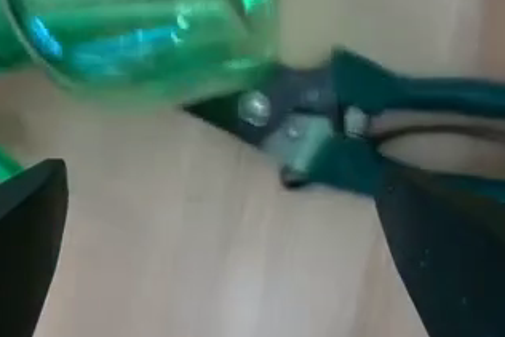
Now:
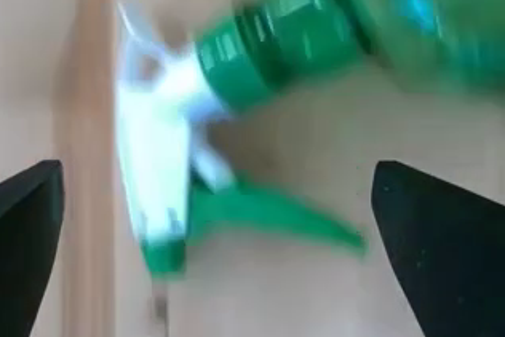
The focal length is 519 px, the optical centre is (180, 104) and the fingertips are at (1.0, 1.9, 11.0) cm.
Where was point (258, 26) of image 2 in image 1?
out of view
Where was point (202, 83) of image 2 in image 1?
out of view
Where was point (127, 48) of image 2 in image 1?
out of view
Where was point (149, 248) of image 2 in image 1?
out of view
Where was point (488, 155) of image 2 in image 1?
[183, 159]
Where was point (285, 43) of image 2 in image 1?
out of view
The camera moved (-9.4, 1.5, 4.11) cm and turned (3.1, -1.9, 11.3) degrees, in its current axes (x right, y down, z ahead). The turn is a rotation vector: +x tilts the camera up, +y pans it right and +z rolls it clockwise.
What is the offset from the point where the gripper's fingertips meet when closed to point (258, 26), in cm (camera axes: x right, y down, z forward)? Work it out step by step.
Match in image 1: out of view, so can't triangulate
Depth ≈ 14.5 cm
Right of the camera = (x − centre x) × depth / focal length = (258 − 180) × 14.5 / 519 = 2.2 cm
Down from the camera = (y − centre y) × depth / focal length = (26 − 104) × 14.5 / 519 = -2.2 cm
Offset = (right, down, depth) − fingertips = (2.2, -2.2, 14.5) − (1.0, 1.9, 11.0) = (1.2, -4.1, 3.5) cm
Between the fingers? no
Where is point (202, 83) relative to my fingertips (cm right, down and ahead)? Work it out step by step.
Match in image 1: out of view, so can't triangulate
Depth ≈ 15.6 cm
Right of the camera = (x − centre x) × depth / focal length = (202 − 180) × 15.6 / 519 = 0.7 cm
Down from the camera = (y − centre y) × depth / focal length = (83 − 104) × 15.6 / 519 = -0.6 cm
Offset = (right, down, depth) − fingertips = (0.7, -0.6, 15.6) − (1.0, 1.9, 11.0) = (-0.3, -2.5, 4.6) cm
Between the fingers? no
